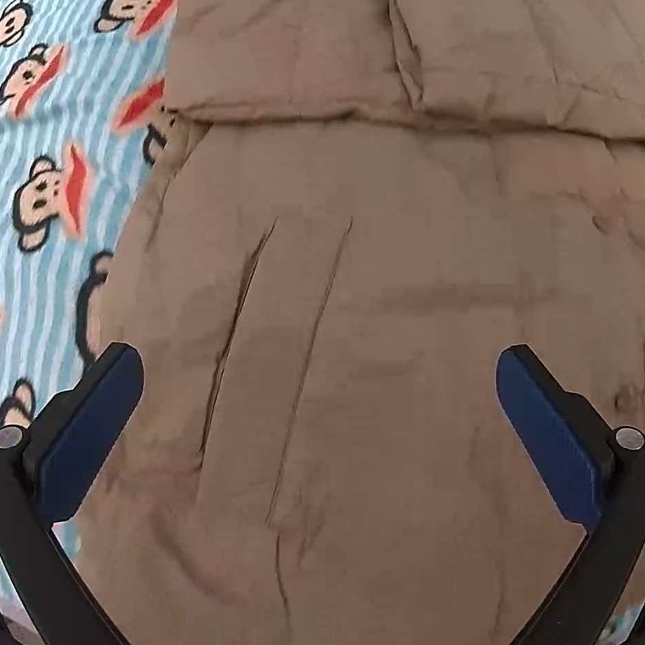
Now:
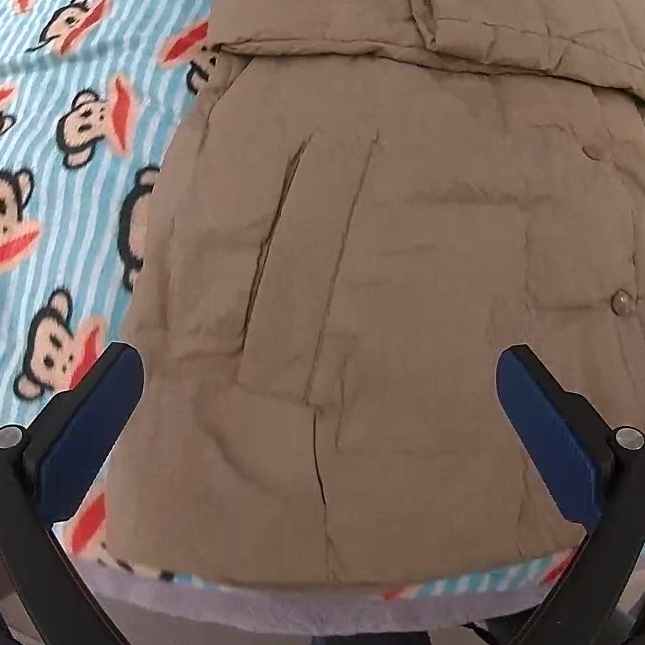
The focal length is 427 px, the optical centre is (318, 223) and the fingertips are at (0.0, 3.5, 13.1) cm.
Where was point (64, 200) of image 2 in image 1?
[21, 285]
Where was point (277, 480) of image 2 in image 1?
[240, 595]
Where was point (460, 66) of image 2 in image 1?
[452, 125]
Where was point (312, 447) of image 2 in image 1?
[275, 566]
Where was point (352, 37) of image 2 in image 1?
[323, 97]
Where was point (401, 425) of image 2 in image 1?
[370, 549]
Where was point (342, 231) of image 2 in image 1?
[307, 343]
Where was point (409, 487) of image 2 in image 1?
[377, 605]
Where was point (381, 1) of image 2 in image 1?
[359, 49]
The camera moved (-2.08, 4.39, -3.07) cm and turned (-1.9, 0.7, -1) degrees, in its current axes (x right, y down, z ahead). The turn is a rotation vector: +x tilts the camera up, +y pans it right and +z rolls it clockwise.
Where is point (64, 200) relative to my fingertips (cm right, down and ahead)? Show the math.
Same point in image 1: (21, 285)
Lens distortion: too large to triangulate
Estimated depth ~ 25.2 cm
Right of the camera ~ -17.2 cm
Down from the camera ~ -1.6 cm
From the fingertips = (right, down, depth) - fingertips = (-17.2, -1.6, 25.2) - (0.0, 3.5, 13.1) = (-17.2, -5.1, 12.1) cm
Would the fingertips close on that exact spot? no
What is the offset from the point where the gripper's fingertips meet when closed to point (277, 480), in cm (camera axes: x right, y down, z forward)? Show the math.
Same point in image 1: (240, 595)
Lens distortion: too large to triangulate
Estimated depth ~ 17.5 cm
Right of the camera ~ -1.9 cm
Down from the camera ~ 12.1 cm
From the fingertips = (right, down, depth) - fingertips = (-1.9, 12.1, 17.5) - (0.0, 3.5, 13.1) = (-1.9, 8.6, 4.4) cm
Would the fingertips close on that exact spot? no
